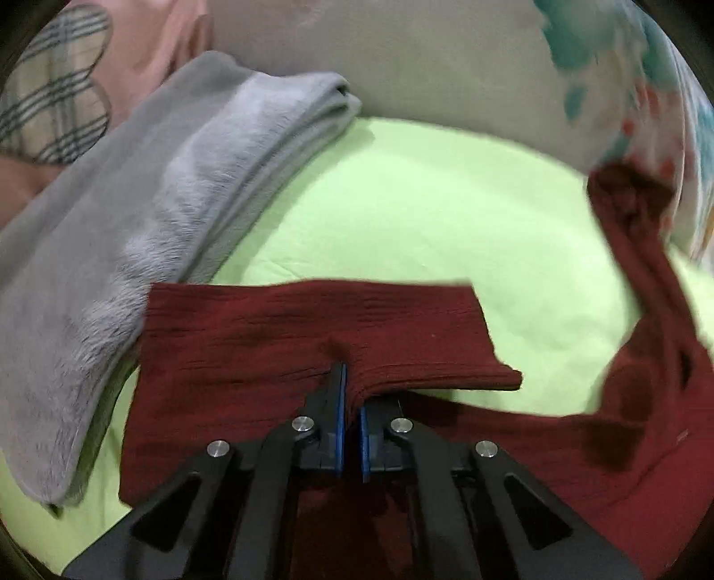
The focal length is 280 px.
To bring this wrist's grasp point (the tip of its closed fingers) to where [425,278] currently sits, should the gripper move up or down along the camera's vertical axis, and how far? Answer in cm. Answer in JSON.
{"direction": "up", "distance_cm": 4.7}

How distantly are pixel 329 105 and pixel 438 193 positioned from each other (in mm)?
125

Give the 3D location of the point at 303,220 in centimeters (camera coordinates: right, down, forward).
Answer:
(-3.6, -5.8, 19.9)

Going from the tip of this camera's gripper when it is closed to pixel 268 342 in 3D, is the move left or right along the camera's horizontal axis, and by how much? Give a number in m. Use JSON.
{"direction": "left", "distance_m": 0.044}

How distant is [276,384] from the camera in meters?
0.134

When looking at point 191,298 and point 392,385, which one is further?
point 191,298

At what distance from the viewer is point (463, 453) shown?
0.068 meters

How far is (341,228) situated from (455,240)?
0.270 feet

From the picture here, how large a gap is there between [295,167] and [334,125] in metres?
0.065

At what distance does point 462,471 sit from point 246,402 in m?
0.108

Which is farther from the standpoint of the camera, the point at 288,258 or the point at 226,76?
the point at 226,76

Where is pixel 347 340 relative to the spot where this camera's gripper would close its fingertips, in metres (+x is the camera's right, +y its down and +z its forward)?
(-0.002, -0.013, 0.011)

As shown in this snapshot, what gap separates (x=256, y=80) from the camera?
0.781 feet

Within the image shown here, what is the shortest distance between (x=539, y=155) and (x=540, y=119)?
0.047 metres

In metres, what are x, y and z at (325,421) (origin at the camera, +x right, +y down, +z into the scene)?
(-0.008, 0.039, 0.081)

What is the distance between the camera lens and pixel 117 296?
0.397 ft

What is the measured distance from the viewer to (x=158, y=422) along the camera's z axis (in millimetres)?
112

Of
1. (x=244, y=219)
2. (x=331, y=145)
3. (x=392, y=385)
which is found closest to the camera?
(x=392, y=385)

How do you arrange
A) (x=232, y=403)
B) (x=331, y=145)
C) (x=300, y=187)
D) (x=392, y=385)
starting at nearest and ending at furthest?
1. (x=392, y=385)
2. (x=232, y=403)
3. (x=300, y=187)
4. (x=331, y=145)

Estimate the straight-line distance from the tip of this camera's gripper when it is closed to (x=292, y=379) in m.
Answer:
0.031

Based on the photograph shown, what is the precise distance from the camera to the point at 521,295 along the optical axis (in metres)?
0.162

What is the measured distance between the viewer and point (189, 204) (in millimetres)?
154

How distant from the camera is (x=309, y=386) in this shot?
13.4 cm

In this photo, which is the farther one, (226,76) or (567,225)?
(226,76)

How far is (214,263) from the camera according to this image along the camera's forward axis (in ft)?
0.554

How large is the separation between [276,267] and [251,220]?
4.2cm

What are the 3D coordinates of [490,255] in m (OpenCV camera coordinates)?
(0.100, -0.031, 0.178)
